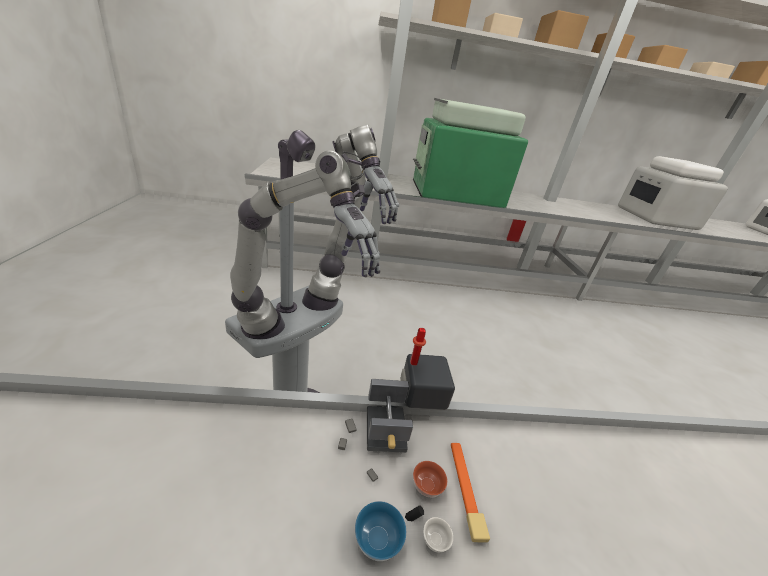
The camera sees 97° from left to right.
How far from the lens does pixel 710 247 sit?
5.44 metres

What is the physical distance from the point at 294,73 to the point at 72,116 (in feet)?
7.47

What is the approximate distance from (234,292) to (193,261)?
8.200 feet

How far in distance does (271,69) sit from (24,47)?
6.846 feet

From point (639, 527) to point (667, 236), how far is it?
3.48 metres

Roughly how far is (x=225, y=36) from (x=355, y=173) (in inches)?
148.37

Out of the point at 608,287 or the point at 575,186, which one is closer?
the point at 608,287

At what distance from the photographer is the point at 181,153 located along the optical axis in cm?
436.1

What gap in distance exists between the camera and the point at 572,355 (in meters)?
2.89

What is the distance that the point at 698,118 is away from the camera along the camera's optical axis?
442.9 cm

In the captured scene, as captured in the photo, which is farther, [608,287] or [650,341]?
[608,287]

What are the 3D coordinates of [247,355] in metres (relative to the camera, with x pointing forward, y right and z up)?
(2.348, -0.939, -0.464)

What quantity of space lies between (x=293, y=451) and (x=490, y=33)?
3.95 metres

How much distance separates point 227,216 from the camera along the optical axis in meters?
4.34

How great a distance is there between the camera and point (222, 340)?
2.44m

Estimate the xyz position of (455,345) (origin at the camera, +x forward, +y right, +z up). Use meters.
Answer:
(2.773, 0.581, -0.467)

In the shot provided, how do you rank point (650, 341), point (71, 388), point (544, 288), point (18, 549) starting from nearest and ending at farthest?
point (18, 549), point (71, 388), point (650, 341), point (544, 288)

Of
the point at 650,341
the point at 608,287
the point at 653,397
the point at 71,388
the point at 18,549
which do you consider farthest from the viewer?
the point at 608,287

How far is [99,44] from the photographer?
3.64 m

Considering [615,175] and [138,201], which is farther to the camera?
[615,175]

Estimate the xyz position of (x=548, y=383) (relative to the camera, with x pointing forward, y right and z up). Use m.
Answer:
(2.547, 1.227, -0.712)

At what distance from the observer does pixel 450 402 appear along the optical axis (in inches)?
41.90

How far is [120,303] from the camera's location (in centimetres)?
261.8
